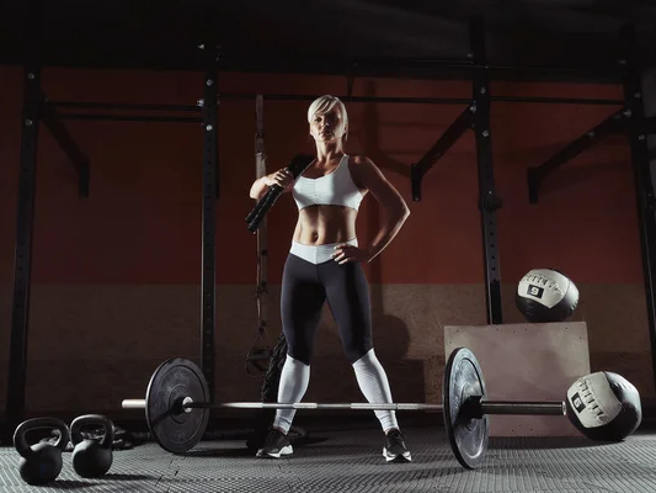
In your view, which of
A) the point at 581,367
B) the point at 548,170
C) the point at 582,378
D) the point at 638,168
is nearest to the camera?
the point at 582,378

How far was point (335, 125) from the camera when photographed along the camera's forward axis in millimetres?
2570

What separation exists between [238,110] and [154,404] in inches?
104

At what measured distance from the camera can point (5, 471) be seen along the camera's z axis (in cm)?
220

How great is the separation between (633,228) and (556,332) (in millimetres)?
1979

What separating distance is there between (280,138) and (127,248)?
1.31 meters

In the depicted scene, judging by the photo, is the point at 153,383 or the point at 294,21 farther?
the point at 294,21

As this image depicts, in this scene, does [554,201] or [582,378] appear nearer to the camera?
[582,378]

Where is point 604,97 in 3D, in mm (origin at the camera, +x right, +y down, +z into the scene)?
(2113, -1132, 4807)

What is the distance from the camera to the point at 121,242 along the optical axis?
422 centimetres

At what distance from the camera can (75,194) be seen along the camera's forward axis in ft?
13.9

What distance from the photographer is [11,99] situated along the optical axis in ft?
14.1

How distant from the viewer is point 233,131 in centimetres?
444

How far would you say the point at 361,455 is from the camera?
8.47ft

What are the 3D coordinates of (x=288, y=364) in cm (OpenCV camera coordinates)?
(-16, 47, 250)

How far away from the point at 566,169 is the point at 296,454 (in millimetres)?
3152

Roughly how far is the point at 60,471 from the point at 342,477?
0.96 m

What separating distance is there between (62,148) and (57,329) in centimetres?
119

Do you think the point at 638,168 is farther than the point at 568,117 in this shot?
No

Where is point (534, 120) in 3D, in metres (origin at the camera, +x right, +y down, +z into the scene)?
(1.55, -0.95, 4.71)

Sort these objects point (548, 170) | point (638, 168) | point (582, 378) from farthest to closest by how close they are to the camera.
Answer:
point (548, 170) → point (638, 168) → point (582, 378)

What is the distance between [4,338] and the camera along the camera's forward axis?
13.2 ft

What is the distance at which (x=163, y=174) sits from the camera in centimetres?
435
